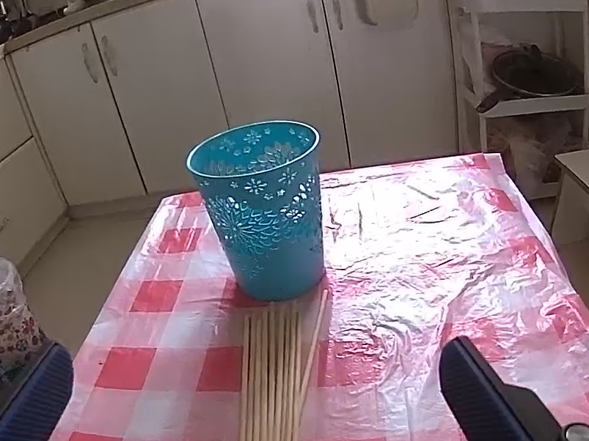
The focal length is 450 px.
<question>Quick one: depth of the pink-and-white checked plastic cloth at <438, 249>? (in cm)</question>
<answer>It's roughly 48.4 cm from the lens.</answer>
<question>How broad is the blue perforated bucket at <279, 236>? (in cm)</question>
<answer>10.9 cm or so.</answer>
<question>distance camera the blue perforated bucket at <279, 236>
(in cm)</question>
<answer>It's 42.7 cm away.</answer>
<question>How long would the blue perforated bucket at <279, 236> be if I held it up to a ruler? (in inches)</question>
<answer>I'd say 7.6 in.</answer>
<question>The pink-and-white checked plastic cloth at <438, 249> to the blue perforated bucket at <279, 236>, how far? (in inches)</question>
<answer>That's roughly 7.6 in.</answer>
